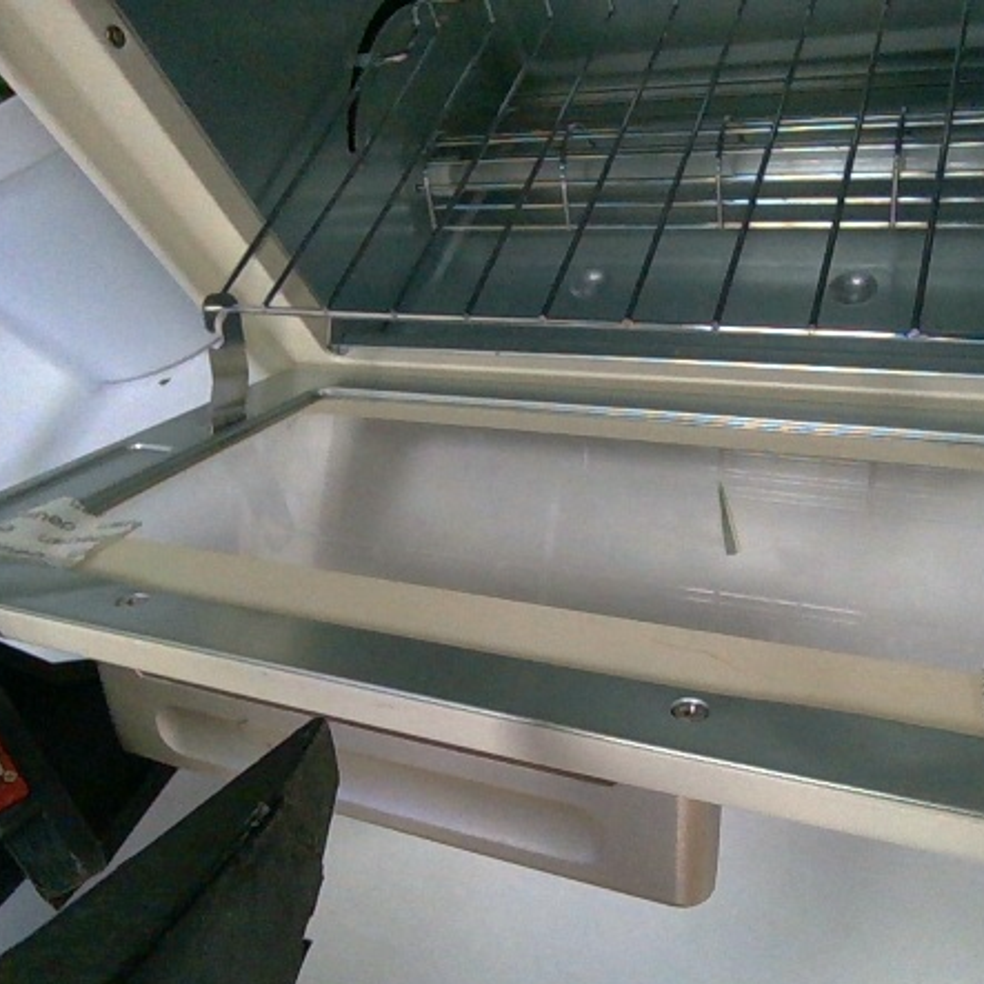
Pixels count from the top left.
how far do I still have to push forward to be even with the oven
The oven is 175 mm ahead.
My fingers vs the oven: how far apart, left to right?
Something like 12 mm right.
